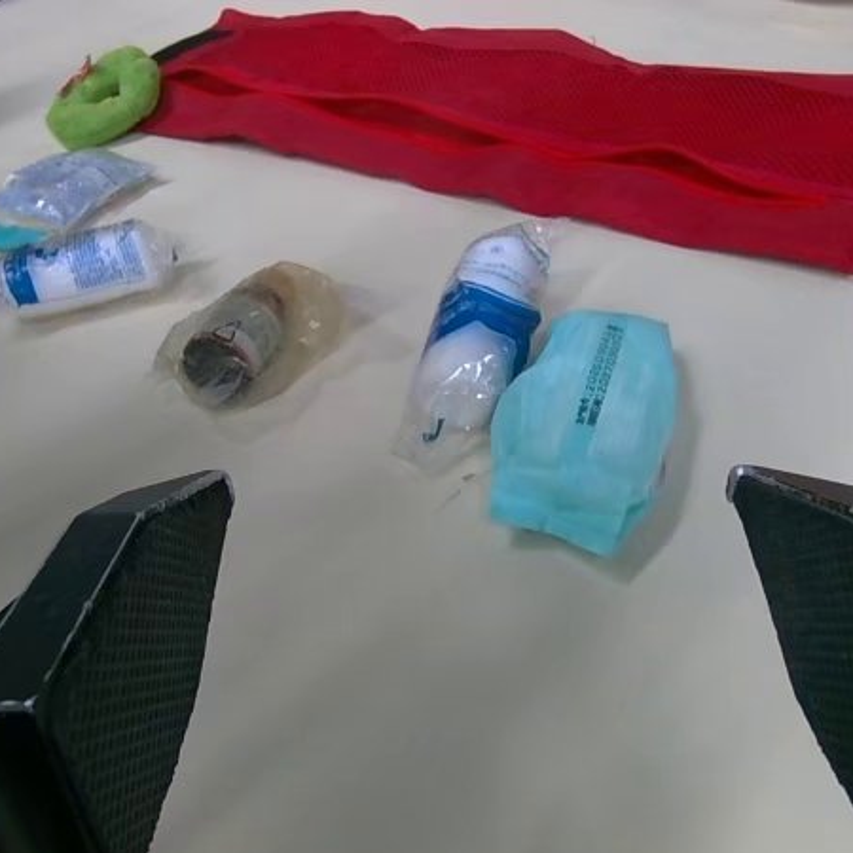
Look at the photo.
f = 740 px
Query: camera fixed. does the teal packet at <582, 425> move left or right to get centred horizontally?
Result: Left.
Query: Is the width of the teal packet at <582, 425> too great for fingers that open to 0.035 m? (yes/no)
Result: Yes.
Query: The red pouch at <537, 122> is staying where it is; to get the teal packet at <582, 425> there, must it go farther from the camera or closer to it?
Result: Farther.
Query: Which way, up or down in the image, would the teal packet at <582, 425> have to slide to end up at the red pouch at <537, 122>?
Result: Up.
